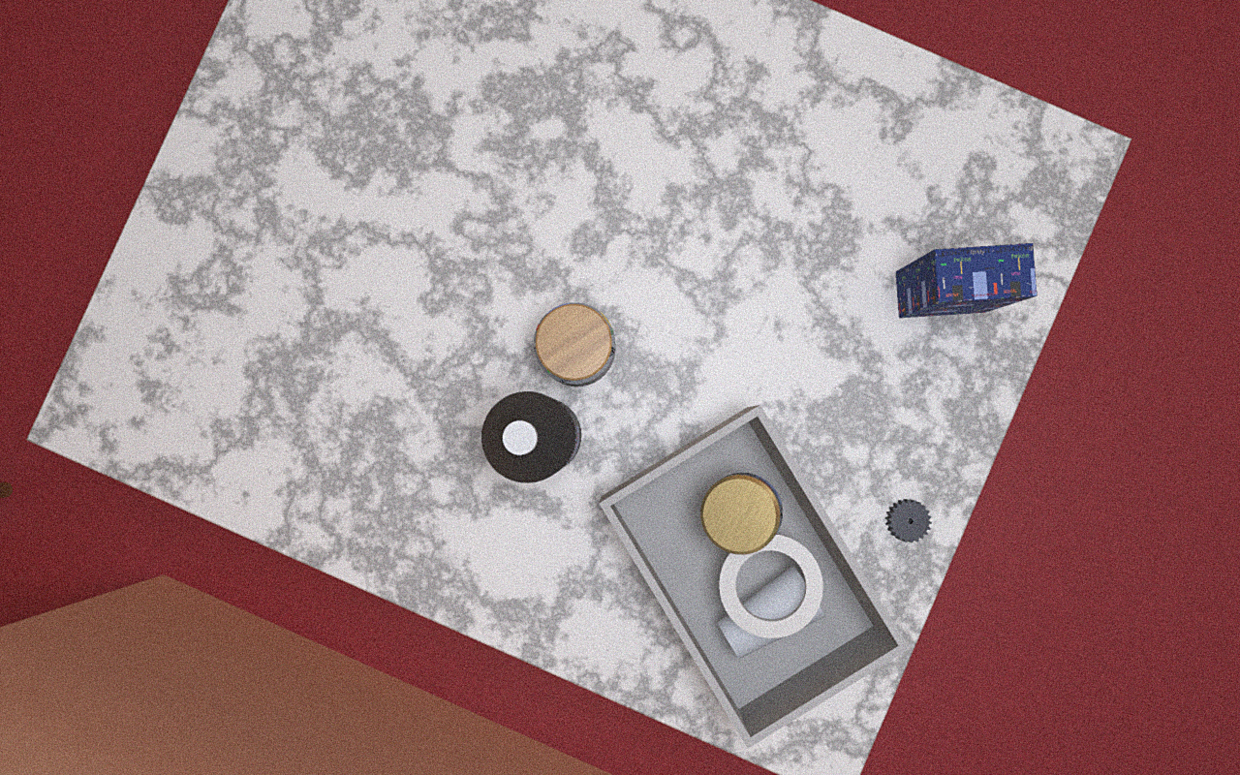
The camera is separated from the jar near (574, 344) by 1.19 m.
The camera is separated from the bottle near (530, 436) by 0.98 m.
The camera is separated from the spot at (902, 511) by 1.26 m.
The camera is separated from the gear near (914, 523) by 1.26 m.
The camera is separated from the can near (741, 513) by 1.16 m.
The camera is separated from the spot at (200, 473) by 1.29 m.
Measured point to point, the gear near (914, 523) and the can near (741, 513) are 0.23 m apart.
